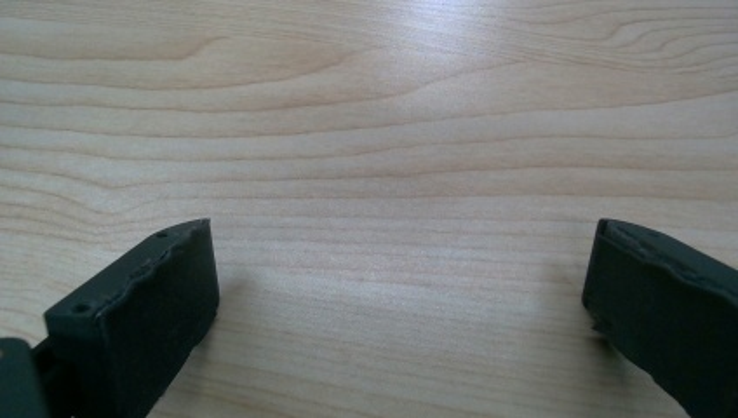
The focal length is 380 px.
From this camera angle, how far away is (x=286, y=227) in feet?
0.35

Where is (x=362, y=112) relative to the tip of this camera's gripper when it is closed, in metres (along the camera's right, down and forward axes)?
(-0.011, -0.038, 0.011)

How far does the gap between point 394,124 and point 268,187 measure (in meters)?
0.04

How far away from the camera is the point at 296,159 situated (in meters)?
0.12

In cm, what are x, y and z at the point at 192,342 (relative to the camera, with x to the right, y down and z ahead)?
(-3.5, 2.7, 7.5)

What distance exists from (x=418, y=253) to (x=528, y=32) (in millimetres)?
99

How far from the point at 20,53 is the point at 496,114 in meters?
0.17

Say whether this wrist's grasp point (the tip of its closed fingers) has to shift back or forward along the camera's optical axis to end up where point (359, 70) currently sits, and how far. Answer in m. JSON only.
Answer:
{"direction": "forward", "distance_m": 0.020}

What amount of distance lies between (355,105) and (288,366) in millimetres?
81

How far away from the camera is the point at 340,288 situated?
98 mm

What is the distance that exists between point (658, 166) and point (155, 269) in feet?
0.45

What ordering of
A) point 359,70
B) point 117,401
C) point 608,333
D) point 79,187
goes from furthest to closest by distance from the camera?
1. point 359,70
2. point 79,187
3. point 608,333
4. point 117,401

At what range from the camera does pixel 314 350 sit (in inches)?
3.59

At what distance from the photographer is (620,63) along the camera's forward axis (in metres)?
0.13

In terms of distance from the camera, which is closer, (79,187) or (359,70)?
(79,187)

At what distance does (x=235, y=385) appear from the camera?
0.09 meters

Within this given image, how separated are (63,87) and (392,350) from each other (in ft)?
0.46

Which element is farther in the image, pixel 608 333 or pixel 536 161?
pixel 536 161

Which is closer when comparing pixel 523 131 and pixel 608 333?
pixel 608 333

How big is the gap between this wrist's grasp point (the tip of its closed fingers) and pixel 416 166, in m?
0.02

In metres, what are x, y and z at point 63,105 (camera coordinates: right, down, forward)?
(-0.102, -0.034, 0.125)

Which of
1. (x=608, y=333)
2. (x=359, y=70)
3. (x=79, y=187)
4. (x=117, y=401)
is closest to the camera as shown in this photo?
(x=117, y=401)

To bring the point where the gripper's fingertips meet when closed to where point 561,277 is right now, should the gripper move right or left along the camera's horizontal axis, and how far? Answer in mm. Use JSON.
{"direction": "right", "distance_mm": 42}

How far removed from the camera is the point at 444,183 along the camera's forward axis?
0.367 ft

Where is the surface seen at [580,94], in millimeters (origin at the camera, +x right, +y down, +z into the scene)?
(72, -39, 127)

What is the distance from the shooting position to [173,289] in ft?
0.23

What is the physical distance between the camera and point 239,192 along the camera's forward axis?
0.11 m
